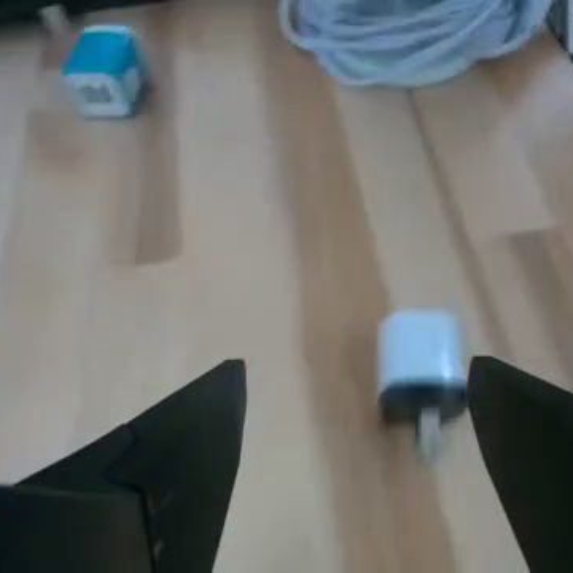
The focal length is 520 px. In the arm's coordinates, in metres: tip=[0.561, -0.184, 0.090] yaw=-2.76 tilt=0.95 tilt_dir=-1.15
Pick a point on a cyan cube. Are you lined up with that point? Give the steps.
Cyan cube: at (102, 72)
Where the gripper would land if lowered vertically: (361, 489)
Gap right in the image ≈ -0.125 m
Gap up in the image ≈ 0.203 m
Image right, in the arm's axes = (cos(yaw), sin(yaw)) = (cos(-2.76), sin(-2.76)) = (-0.928, -0.372)
Image up, in the arm's axes = (-sin(yaw), cos(yaw)) = (0.372, -0.928)
Move = gap right * image right + gap up * image up = -0.125 * (-0.928, -0.372) + 0.203 * (0.372, -0.928) = (0.192, -0.142) m
New position = tip + move = (0.561, -0.184) + (0.192, -0.142) = (0.753, -0.326) m
Distance to move = sqrt(0.192^2 + (-0.142)^2) = 0.239 m
Lined up (within 0.02 m)? 0.239 >= 0.02, so no
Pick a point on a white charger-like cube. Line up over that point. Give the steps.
White charger-like cube: at (419, 357)
Where the gripper would land if lowered vertically: (361, 489)
Gap right in the image ≈ 0.022 m
Gap up in the image ≈ 0.036 m
Image right, in the arm's axes = (cos(yaw), sin(yaw)) = (cos(-2.76), sin(-2.76)) = (-0.928, -0.372)
Image up, in the arm's axes = (-sin(yaw), cos(yaw)) = (0.372, -0.928)
Move = gap right * image right + gap up * image up = 0.022 * (-0.928, -0.372) + 0.036 * (0.372, -0.928) = (-0.007, -0.042) m
New position = tip + move = (0.561, -0.184) + (-0.007, -0.042) = (0.554, -0.226) m
Distance to move = sqrt((-0.007)^2 + (-0.042)^2) = 0.043 m
Lined up before moving (within 0.02 m)? 0.043 >= 0.02, so no
